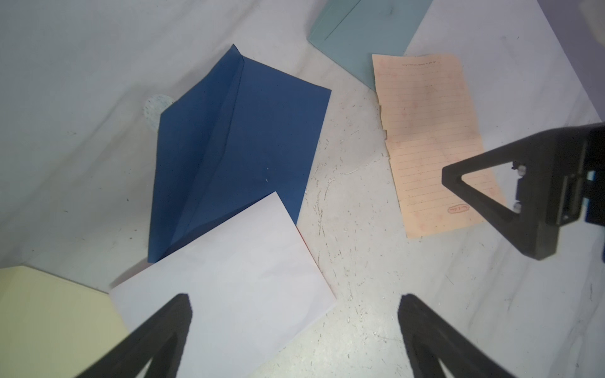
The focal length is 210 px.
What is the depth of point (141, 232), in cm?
20.1
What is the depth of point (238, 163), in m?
0.223
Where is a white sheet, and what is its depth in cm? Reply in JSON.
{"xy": [229, 278], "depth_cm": 20.6}
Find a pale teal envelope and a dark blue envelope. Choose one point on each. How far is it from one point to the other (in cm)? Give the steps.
Pale teal envelope: pixel (363, 36), depth ≈ 27.5 cm
Dark blue envelope: pixel (238, 141), depth ≈ 22.6 cm
Offset in the image plane ≈ 20.2 cm
Depth offset = 27.5 - 22.6 = 4.9 cm
Total distance = √(offset in the image plane² + depth offset²) = √(20.2² + 4.9²) = 20.8 cm
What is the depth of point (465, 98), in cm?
28.9
